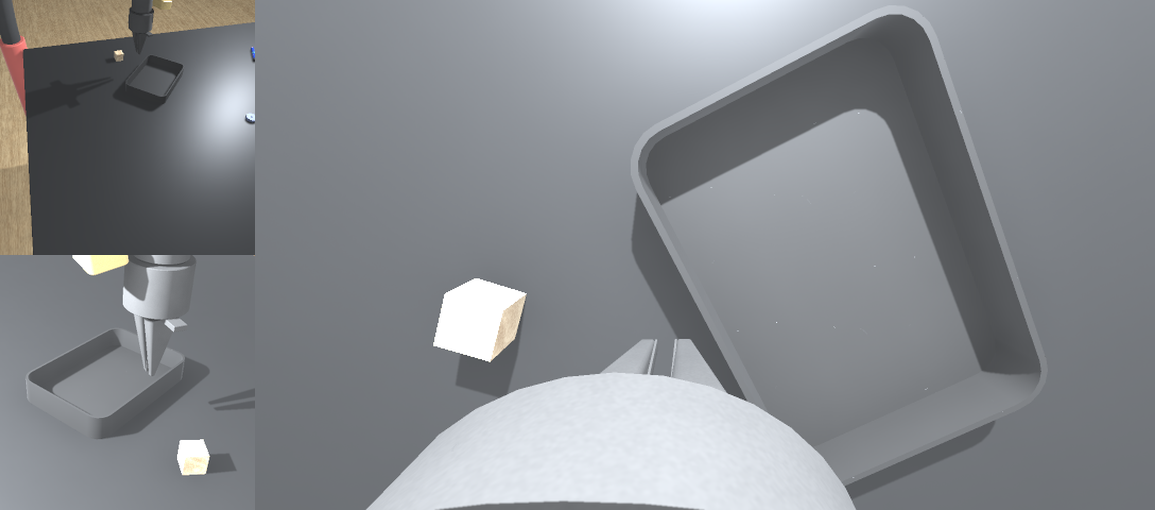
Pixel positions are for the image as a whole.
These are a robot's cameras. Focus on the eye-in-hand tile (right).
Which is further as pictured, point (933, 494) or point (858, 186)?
point (933, 494)

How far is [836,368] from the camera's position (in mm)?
214

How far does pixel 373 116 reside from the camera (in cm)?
18.5

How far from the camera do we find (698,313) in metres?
0.209

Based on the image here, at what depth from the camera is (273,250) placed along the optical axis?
0.196 metres

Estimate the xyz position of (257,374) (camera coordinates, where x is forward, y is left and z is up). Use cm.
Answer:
(20.9, 23.3, -6.2)

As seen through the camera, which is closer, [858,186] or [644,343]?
[644,343]

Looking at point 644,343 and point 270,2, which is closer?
point 644,343

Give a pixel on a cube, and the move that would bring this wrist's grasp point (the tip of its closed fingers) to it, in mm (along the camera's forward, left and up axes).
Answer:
[479, 318], offset (39, 87, 3)

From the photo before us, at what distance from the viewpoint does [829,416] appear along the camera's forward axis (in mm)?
219

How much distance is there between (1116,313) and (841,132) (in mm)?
182

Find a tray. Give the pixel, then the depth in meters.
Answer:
[847,246], 0.200 meters

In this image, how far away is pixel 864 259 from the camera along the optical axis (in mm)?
202

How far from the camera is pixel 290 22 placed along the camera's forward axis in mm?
176

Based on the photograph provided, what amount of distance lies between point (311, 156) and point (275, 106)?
0.082 feet

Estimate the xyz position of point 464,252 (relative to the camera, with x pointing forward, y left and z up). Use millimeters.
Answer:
(199, 120, 1)

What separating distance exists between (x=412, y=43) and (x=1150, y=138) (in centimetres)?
35.1

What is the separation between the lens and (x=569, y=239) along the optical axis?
0.199 meters

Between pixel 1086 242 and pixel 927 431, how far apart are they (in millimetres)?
128
